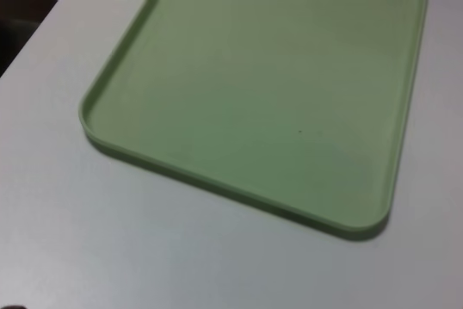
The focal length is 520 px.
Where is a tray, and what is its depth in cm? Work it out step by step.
Pixel: (274, 94)
Endpoints: (104, 68), (406, 123)
Apparent size = √((406 - 104)² + (123 - 68)²) = 307 px
Physical size ≈ 26.4 cm
Distance = focal length · physical size / apparent size = 520 · 26.4 / 307 = 44.7 cm
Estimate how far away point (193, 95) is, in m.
0.453
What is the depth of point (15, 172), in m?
0.397
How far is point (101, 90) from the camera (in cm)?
44.0
